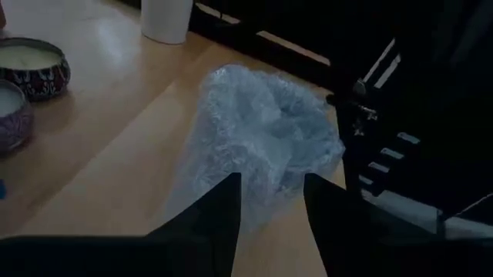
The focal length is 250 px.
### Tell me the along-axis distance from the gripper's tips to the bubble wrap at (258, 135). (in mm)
Approx. 53 mm

